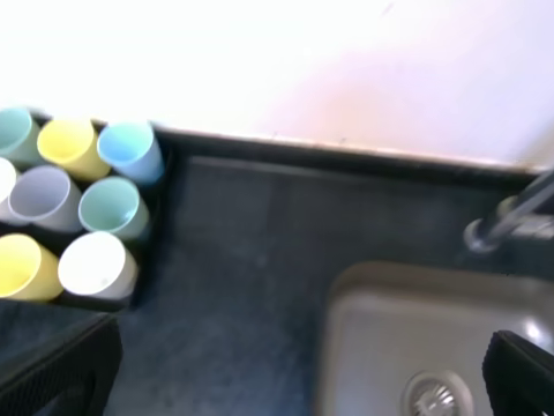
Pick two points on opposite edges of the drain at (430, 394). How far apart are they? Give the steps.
Actual span ≈ 8.4 cm
Edge pixels: (404, 394), (469, 394)
Span in pixels = 469 − 404 = 65 px
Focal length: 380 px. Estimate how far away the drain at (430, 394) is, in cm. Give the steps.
Distance = focal length × actual span ÷ span in pixels = 380 × 8.4 ÷ 65 = 49.1 cm
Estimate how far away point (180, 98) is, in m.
0.502
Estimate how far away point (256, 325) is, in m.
0.509
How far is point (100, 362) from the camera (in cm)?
9.0
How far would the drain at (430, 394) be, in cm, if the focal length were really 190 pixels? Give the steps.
Distance = focal length × actual span ÷ span in pixels = 190 × 8.4 ÷ 65 = 24.6 cm
